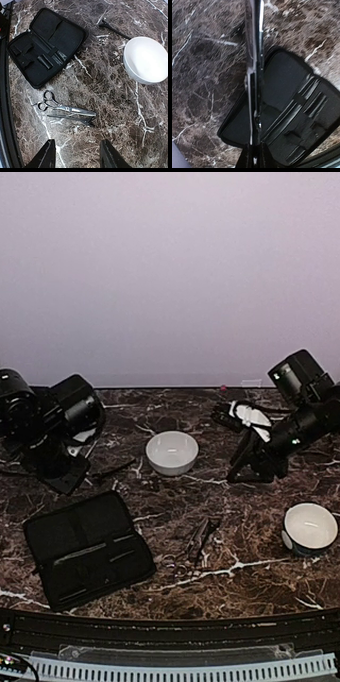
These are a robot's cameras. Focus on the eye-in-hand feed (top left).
Q1. What's the approach-axis offset to the black clip near 73,118 from the fingertips? (Unit: cm)
A1. 15.0 centimeters.

Q2. Is the black clip near 73,118 left or right of the gripper, and by how much? (Unit: cm)
A2. 0.9 centimeters left.

